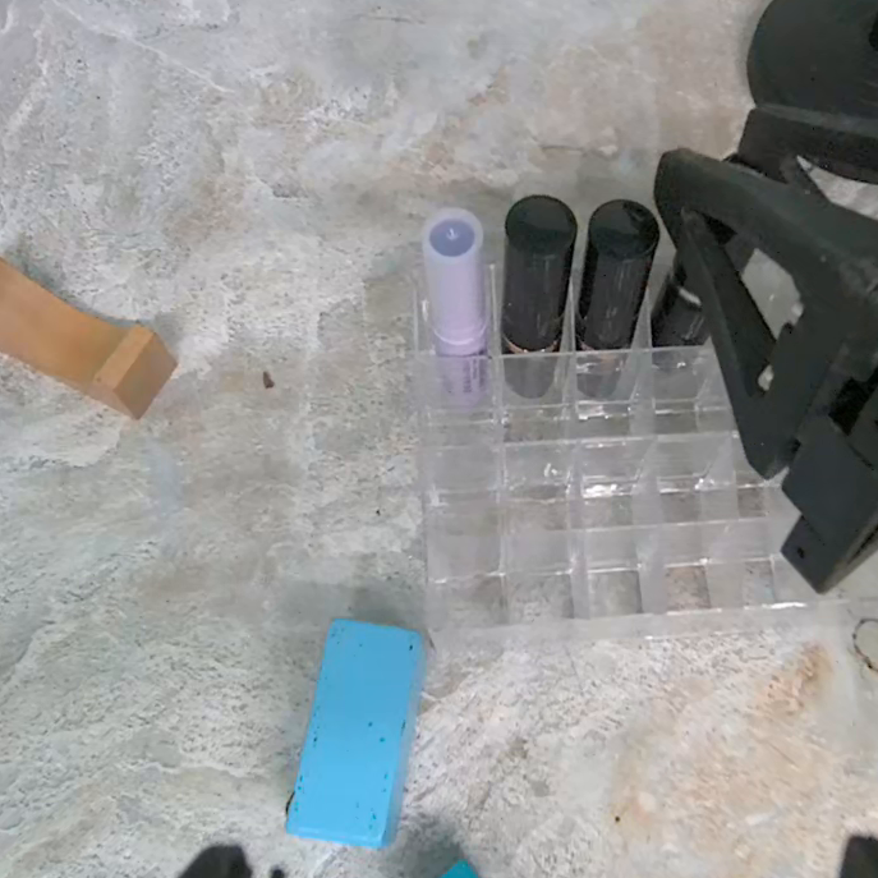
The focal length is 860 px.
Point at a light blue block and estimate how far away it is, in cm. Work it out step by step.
Pixel: (353, 770)
Opposite edges: (309, 726), (410, 742)
Size in the image = sqrt((410 - 309)^2 + (742 - 726)^2) = 102 px
Actual size: about 3.0 cm
Distance = focal length * actual size / size in the image = 860 * 3.0 / 102 = 25.3 cm
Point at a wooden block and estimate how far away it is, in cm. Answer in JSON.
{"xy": [105, 359], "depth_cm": 31.2}
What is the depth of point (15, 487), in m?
0.303
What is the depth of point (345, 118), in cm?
37.7
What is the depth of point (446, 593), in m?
0.296
